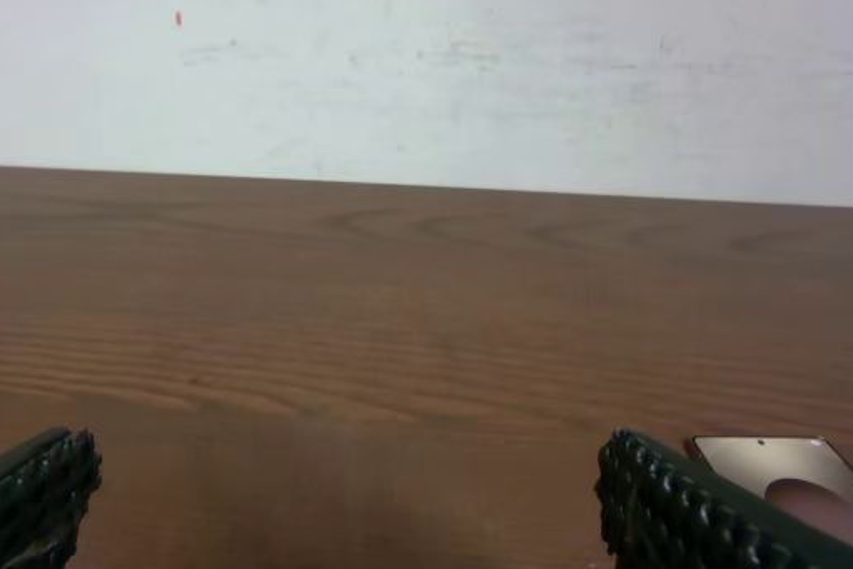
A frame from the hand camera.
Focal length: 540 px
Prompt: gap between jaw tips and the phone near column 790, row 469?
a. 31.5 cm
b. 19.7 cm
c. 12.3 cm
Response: a

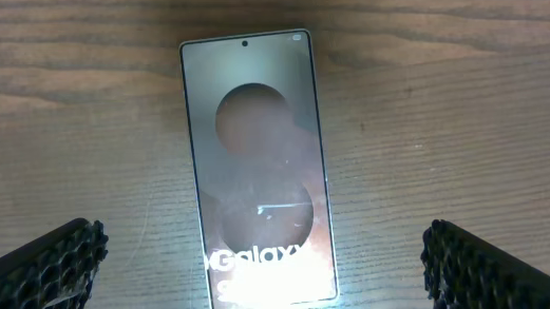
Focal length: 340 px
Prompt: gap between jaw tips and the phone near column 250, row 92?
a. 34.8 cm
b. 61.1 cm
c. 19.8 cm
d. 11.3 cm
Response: d

